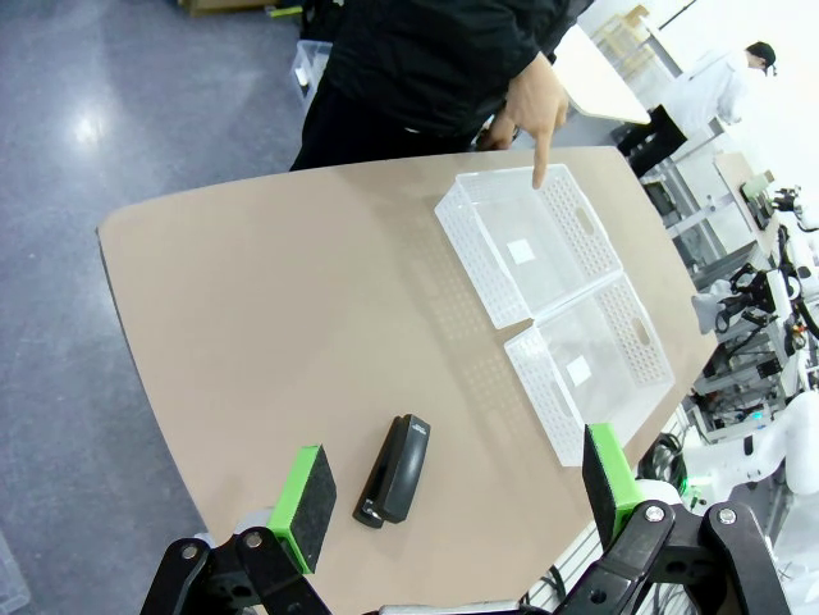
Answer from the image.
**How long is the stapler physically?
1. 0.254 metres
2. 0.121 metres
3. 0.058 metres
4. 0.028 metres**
2. 0.121 metres

